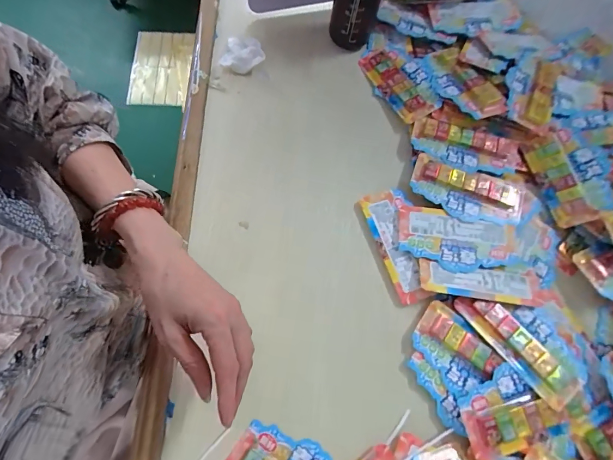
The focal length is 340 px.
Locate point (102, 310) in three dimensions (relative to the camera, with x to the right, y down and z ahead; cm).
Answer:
(-15.8, 6.2, 26.4)

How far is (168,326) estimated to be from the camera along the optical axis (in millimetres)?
256

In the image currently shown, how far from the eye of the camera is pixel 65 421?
288mm

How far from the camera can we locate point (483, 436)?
346 millimetres

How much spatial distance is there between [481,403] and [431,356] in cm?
6.6

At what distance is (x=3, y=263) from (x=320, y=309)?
35.4cm

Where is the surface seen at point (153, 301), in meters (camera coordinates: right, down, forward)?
(-0.116, 0.054, 0.258)

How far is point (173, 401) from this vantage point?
1.179ft

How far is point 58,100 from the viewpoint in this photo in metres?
0.290

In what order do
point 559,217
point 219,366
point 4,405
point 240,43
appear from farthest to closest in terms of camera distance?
point 240,43, point 559,217, point 219,366, point 4,405

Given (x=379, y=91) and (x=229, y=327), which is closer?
(x=229, y=327)

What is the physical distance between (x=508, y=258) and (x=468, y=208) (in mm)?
76

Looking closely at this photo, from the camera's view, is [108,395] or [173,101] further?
[173,101]

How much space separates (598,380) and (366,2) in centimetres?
54.9

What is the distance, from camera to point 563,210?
1.465 feet

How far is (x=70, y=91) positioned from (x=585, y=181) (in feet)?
1.944

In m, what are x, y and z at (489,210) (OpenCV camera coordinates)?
(0.234, -0.025, 0.433)

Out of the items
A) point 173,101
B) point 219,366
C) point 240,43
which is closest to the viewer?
point 219,366

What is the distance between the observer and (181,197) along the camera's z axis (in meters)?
0.409

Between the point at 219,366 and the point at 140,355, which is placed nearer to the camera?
the point at 219,366

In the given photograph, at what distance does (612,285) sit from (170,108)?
128.3 centimetres

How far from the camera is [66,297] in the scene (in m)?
0.234

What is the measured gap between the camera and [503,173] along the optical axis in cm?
45.8
